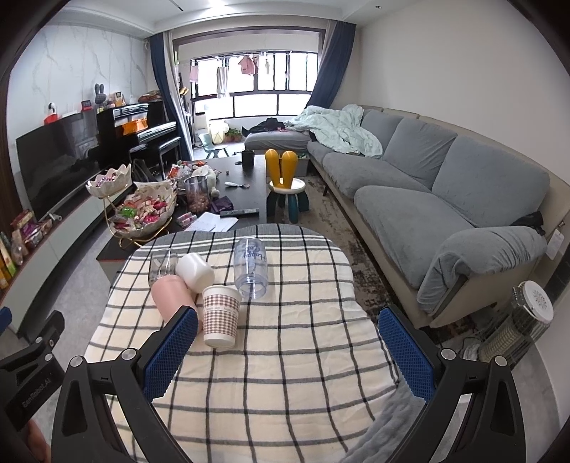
Which would the camera see as farther away: the pink cup seen at (x=170, y=296) or the white cup seen at (x=195, y=272)?
The white cup.
How far into the scene is the grey sofa seen at (x=427, y=178), counting from the camera? Round it.
About 1.28 m.
Which is further off, point (x=143, y=155) or the houndstooth paper cup seen at (x=220, y=315)?
Point (x=143, y=155).
